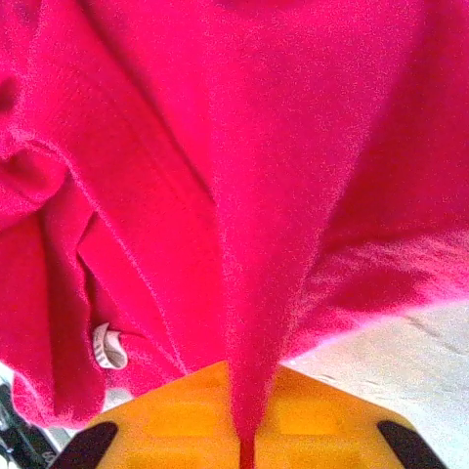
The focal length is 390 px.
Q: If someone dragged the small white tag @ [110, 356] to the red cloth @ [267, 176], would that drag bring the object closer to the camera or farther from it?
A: closer
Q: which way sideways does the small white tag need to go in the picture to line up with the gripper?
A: right
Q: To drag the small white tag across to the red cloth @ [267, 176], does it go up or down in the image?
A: up
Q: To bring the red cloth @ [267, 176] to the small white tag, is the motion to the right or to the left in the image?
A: left
